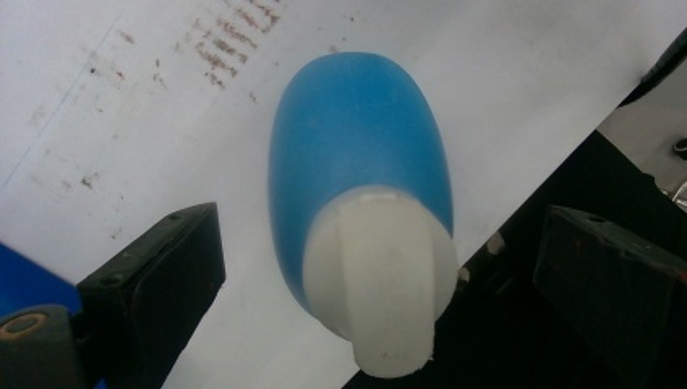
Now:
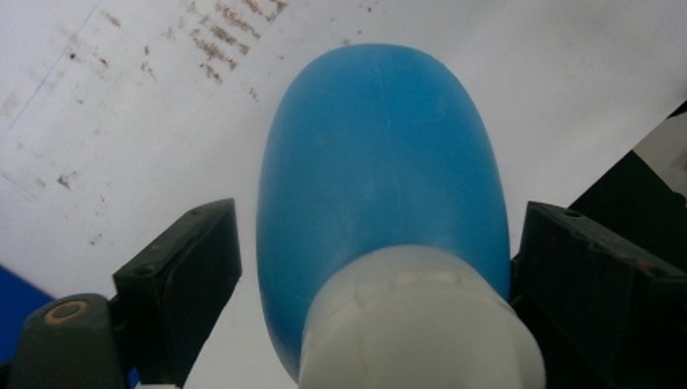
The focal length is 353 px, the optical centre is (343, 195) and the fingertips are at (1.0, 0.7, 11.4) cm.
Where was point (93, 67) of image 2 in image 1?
[110, 79]
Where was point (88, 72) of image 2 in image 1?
[106, 84]
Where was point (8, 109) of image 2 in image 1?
[37, 119]
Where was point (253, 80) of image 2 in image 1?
[252, 85]
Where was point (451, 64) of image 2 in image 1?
[425, 63]
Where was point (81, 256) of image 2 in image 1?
[103, 249]
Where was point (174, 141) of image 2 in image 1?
[184, 142]
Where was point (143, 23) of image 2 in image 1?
[154, 39]
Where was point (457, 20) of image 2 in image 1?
[429, 24]
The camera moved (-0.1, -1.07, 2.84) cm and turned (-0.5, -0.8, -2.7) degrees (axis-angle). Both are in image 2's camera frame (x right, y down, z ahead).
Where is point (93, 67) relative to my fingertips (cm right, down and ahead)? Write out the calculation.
Same point in image 1: (110, 79)
Lens distortion: small
With the camera's turn undone = (110, 79) rotated by (0.5, 0.8, 2.7) degrees = (122, 66)
Disparity in x = 122 - 93 = 29 px
Pixels from centre = 122 - 343 = -221 px
Depth = (focal length * move right - pixels from centre * move ahead) / disparity = (353 * (-0.1) - (-221) * 2.84) / 29 = (-35.3 - (-627.64)) / 29 = 592.34 / 29 = 20.4 cm
Right of the camera ~ -14.7 cm
Down from the camera ~ -7.5 cm
From the fingertips = (right, down, depth) - fingertips = (-14.7, -7.5, 20.4) - (1.0, 0.7, 11.4) = (-15.7, -8.2, 9.0) cm
Is that point where the fingertips would close? no
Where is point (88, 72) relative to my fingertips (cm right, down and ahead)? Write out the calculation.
Same point in image 1: (106, 84)
Lens distortion: small
With the camera's turn undone = (106, 84) rotated by (0.5, 0.8, 2.7) degrees = (118, 71)
Disparity in x = 118 - 88 = 30 px
Pixels from centre = 118 - 343 = -225 px
Depth = (focal length * move right - pixels from centre * move ahead) / disparity = (353 * (-0.1) - (-225) * 2.84) / 30 = (-35.3 - (-639)) / 30 = 603.7 / 30 = 20.1 cm
Right of the camera ~ -14.7 cm
Down from the camera ~ -7.1 cm
From the fingertips = (right, down, depth) - fingertips = (-14.7, -7.1, 20.1) - (1.0, 0.7, 11.4) = (-15.7, -7.8, 8.7) cm
Is that point where the fingertips would close? no
